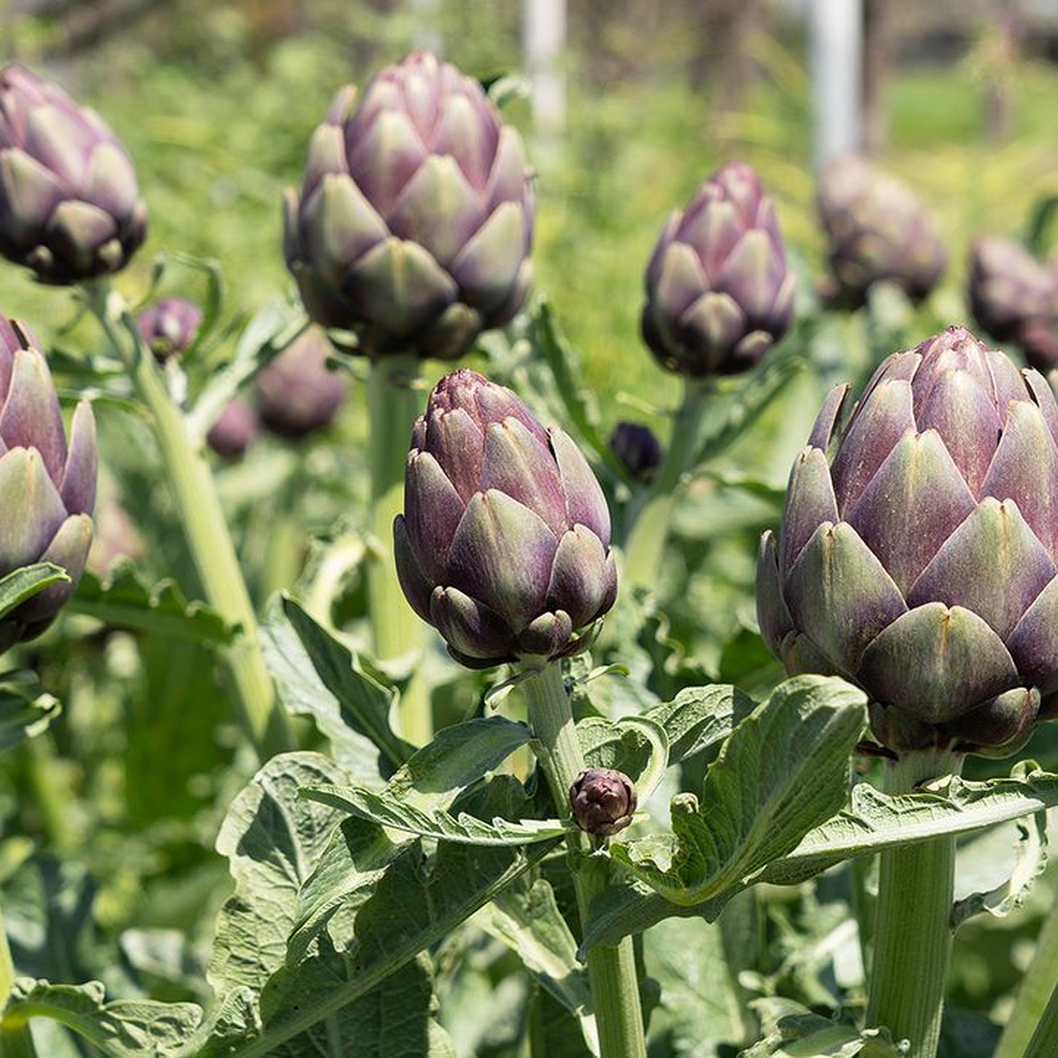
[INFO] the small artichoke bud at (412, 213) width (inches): 3
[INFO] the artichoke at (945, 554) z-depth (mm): 701
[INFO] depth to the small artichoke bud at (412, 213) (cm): 93
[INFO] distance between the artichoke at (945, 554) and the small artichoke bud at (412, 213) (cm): 30
